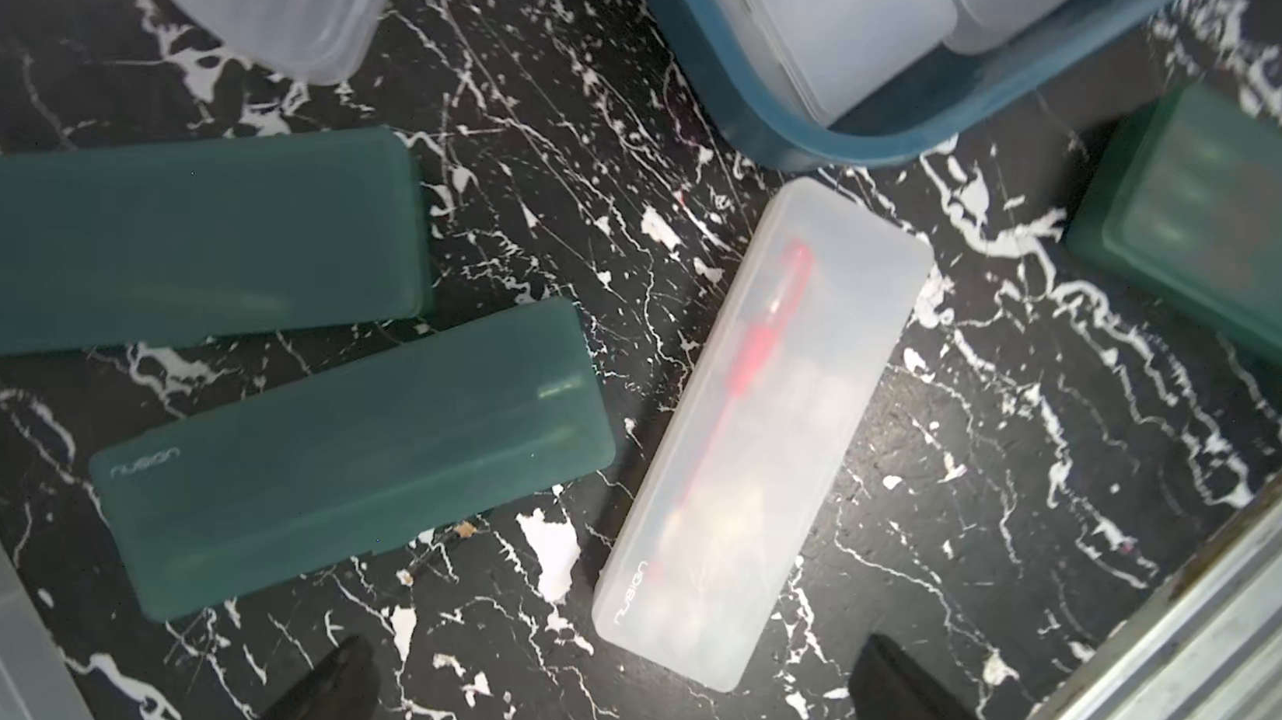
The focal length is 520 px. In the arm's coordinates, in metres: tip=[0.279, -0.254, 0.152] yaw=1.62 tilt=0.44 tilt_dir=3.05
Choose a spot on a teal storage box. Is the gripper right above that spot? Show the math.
Teal storage box: at (309, 476)
Where the gripper would land: (602, 479)
Error right in the picture ~ -0.114 m
Error up in the picture ~ 0.009 m
Picture right, in the arm's axes = (cos(yaw), sin(yaw)) = (cos(1.62), sin(1.62)) = (-0.049, 0.999)
Picture up, in the arm's axes = (-sin(yaw), cos(yaw)) = (-0.999, -0.049)
Move = error right * picture right + error up * picture up = -0.114 * (-0.049, 0.999) + 0.009 * (-0.999, -0.049) = (-0.003, -0.114) m
Target = tip + move = (0.279, -0.254) + (-0.003, -0.114) = (0.276, -0.368) m
Distance to move = sqrt((-0.003)**2 + (-0.114)**2) = 0.114 m
Lined up (within 0.02 m)? 0.114 >= 0.02, so no
